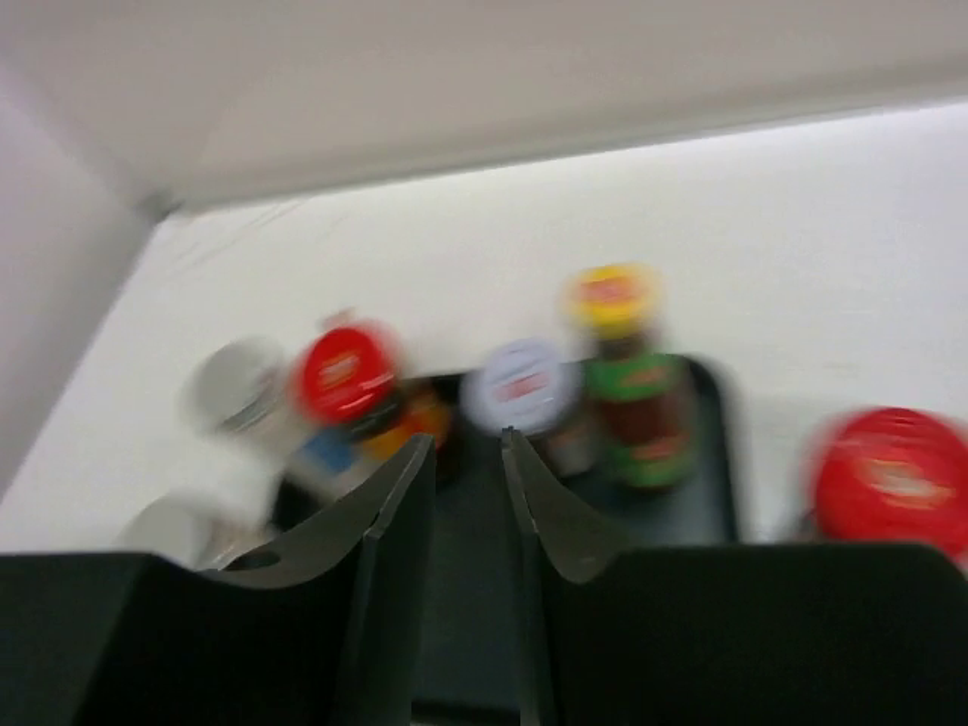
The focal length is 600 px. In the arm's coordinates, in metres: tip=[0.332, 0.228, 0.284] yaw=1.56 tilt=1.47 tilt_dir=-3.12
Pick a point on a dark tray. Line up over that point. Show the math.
Dark tray: at (465, 676)
Spot straight below the gripper: (627, 632)
Offset right in the picture ≈ -0.104 m
Offset up in the picture ≈ -0.019 m
Picture right, in the arm's axes = (cos(yaw), sin(yaw)) = (cos(1.56), sin(1.56)) = (0.011, 1.000)
Picture up, in the arm's axes = (-sin(yaw), cos(yaw)) = (-1.000, 0.011)
Move = offset right × picture right + offset up × picture up = -0.104 × (0.011, 1.000) + (-0.019) × (-1.000, 0.011) = (0.018, -0.104) m
Target = tip + move = (0.332, 0.228) + (0.018, -0.104) = (0.350, 0.124) m
Distance to move = √(0.018² + (-0.104)²) = 0.106 m
Lined up to begin with (within 0.02 m)? 0.106 ≥ 0.02, so no
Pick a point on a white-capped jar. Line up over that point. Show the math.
White-capped jar: at (525, 389)
Spot straight below the gripper: (627, 632)
Offset right in the picture ≈ -0.028 m
Offset up in the picture ≈ 0.119 m
Picture right, in the arm's axes = (cos(yaw), sin(yaw)) = (cos(1.56), sin(1.56)) = (0.011, 1.000)
Picture up, in the arm's axes = (-sin(yaw), cos(yaw)) = (-1.000, 0.011)
Move = offset right × picture right + offset up × picture up = -0.028 × (0.011, 1.000) + 0.119 × (-1.000, 0.011) = (-0.119, -0.027) m
Target = tip + move = (0.332, 0.228) + (-0.119, -0.027) = (0.213, 0.201) m
Distance to move = √((-0.119)² + (-0.027)²) = 0.122 m
Lined up to begin with (within 0.02 m)? 0.122 ≥ 0.02, so no
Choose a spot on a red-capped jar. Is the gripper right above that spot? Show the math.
Red-capped jar: at (893, 475)
Spot straight below the gripper: (627, 632)
Offset right in the picture ≈ 0.129 m
Offset up in the picture ≈ 0.026 m
Picture right, in the arm's axes = (cos(yaw), sin(yaw)) = (cos(1.56), sin(1.56)) = (0.011, 1.000)
Picture up, in the arm's axes = (-sin(yaw), cos(yaw)) = (-1.000, 0.011)
Move = offset right × picture right + offset up × picture up = 0.129 × (0.011, 1.000) + 0.026 × (-1.000, 0.011) = (-0.025, 0.129) m
Target = tip + move = (0.332, 0.228) + (-0.025, 0.129) = (0.307, 0.357) m
Distance to move = √((-0.025)² + 0.129²) = 0.131 m
Lined up (within 0.02 m)? 0.131 ≥ 0.02, so no
